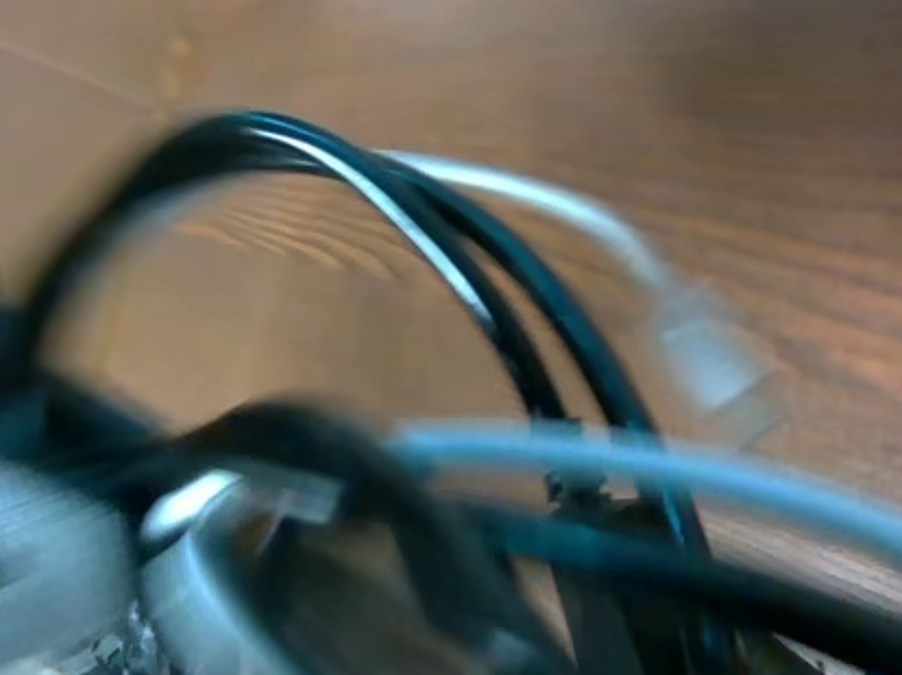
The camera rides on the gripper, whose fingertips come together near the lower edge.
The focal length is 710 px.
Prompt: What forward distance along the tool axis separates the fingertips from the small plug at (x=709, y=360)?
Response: 192 millimetres

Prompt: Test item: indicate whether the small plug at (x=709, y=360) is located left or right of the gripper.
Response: Right

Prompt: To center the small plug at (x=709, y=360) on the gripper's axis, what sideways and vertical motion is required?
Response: Right by 115 millimetres, down by 36 millimetres

